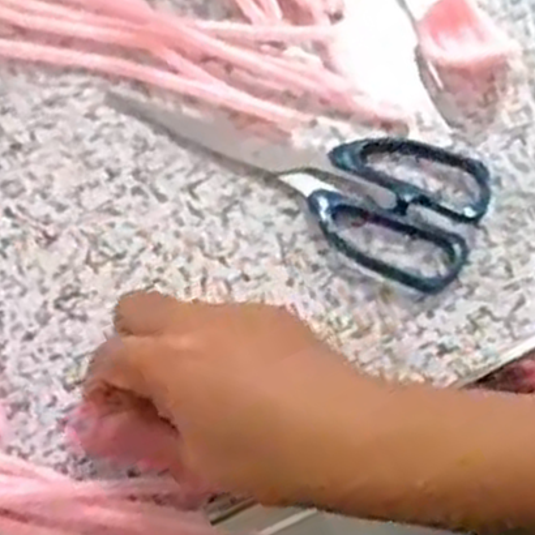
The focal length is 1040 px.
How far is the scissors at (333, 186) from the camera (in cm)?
49.0
